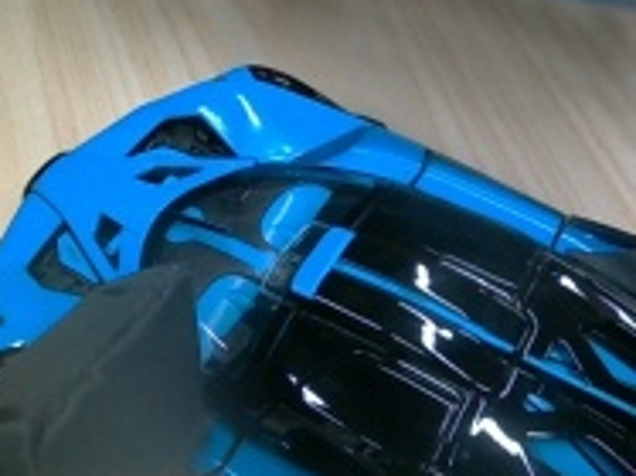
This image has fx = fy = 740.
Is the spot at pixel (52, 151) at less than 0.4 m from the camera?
yep

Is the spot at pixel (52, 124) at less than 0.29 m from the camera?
yep

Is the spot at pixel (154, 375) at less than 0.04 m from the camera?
nope

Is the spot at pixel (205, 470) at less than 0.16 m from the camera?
yep

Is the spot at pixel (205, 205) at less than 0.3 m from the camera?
yep

